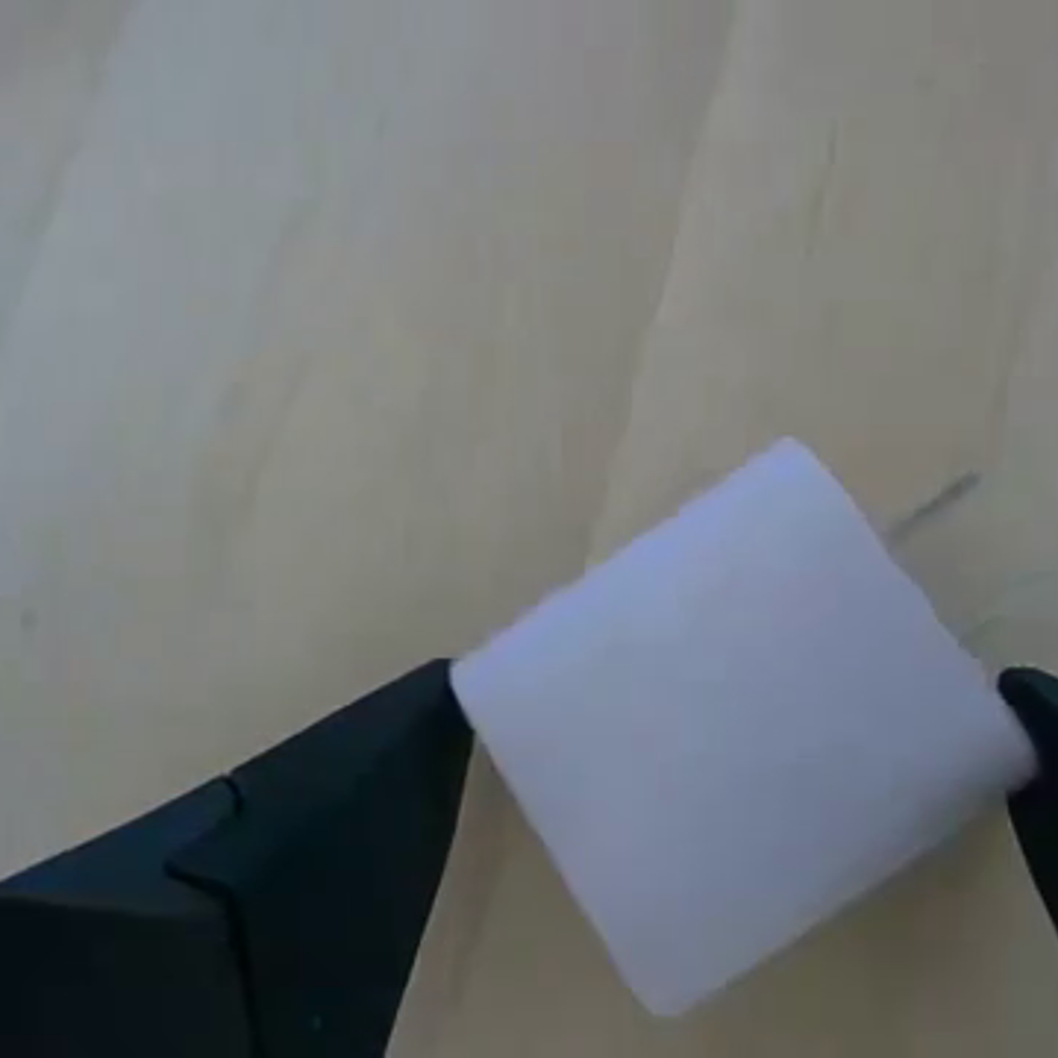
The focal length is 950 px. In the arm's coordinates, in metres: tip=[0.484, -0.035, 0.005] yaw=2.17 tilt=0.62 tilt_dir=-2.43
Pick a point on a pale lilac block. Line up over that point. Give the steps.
Pale lilac block: at (739, 721)
Where the gripper would land: (728, 704)
Gap right in the image ≈ 0.001 m
Gap up in the image ≈ -0.003 m
Image right, in the arm's axes = (cos(yaw), sin(yaw)) = (cos(2.17), sin(2.17)) = (-0.564, 0.826)
Image up, in the arm's axes = (-sin(yaw), cos(yaw)) = (-0.826, -0.564)
Move = gap right · image right + gap up · image up = 0.001 · (-0.564, 0.826) + (-0.003) · (-0.826, -0.564) = (0.002, 0.003) m
Goal = tip + move = (0.484, -0.035) + (0.002, 0.003) = (0.486, -0.032) m
Distance to move = √(0.002² + 0.003²) = 0.004 m
Lined up before moving (within 0.02 m)? 0.004 < 0.02, so yes
